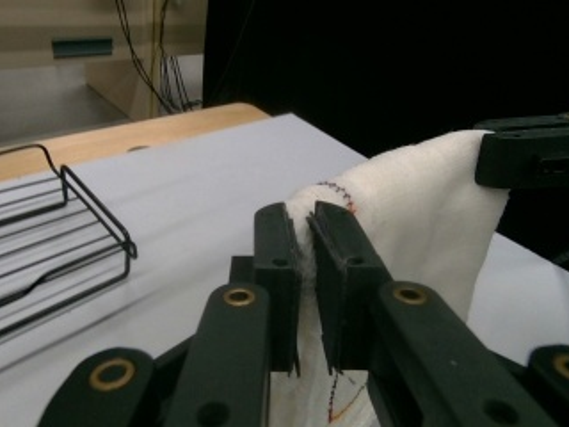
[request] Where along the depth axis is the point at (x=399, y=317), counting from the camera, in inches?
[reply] approx. 2.5 inches
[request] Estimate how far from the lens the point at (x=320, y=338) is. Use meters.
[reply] approx. 0.094 meters
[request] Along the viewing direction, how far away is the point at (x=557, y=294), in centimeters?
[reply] approx. 40.6 centimeters
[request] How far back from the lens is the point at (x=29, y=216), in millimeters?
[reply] approx. 322 millimeters
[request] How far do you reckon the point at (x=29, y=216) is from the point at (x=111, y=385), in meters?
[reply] approx. 0.336 meters
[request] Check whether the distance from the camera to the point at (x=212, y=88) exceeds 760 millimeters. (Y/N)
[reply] Y
